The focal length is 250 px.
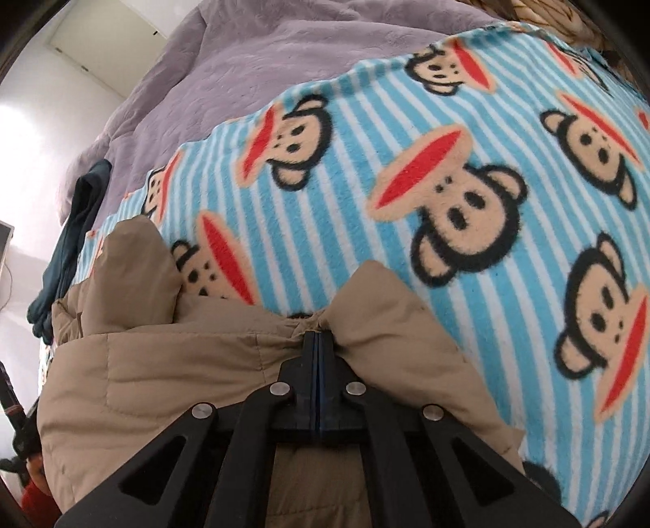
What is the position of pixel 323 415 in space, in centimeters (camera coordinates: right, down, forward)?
(0.2, 4.3, 7.0)

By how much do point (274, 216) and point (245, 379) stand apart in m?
0.091

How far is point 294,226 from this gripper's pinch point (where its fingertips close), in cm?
6.6

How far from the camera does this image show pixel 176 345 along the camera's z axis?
10.5cm

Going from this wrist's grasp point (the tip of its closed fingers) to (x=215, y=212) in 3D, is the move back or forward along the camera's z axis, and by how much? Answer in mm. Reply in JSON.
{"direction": "forward", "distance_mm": 34}

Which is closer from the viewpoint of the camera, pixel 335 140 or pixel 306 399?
pixel 306 399

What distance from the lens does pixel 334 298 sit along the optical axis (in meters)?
0.110

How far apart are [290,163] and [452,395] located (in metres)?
0.152

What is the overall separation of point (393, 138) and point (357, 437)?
0.150 metres

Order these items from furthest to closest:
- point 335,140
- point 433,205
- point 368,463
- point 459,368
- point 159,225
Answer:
point 159,225
point 335,140
point 433,205
point 459,368
point 368,463

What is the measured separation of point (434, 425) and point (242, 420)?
0.058 m

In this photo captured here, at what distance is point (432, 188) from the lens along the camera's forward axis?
112 mm

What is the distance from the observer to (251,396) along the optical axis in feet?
0.241

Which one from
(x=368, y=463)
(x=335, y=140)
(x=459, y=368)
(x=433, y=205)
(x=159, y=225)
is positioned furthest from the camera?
(x=159, y=225)

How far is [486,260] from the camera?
94mm

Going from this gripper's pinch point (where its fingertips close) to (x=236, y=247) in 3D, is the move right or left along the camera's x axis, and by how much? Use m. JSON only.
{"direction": "left", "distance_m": 0.052}

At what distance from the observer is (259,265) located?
13.8 centimetres

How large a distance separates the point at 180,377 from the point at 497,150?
0.209 metres

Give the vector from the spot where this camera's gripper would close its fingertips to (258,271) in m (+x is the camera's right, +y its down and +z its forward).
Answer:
(-0.034, -0.039, 0.008)

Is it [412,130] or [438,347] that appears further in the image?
[412,130]

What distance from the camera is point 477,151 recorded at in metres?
0.107

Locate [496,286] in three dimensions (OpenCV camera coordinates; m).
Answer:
(0.078, 0.004, 0.090)

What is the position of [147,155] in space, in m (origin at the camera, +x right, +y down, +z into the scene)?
(-0.257, -0.183, 0.278)

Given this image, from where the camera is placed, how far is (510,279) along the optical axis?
0.287 feet

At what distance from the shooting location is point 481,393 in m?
0.067

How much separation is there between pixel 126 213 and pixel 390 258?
1.003ft

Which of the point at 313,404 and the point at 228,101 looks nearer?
the point at 313,404
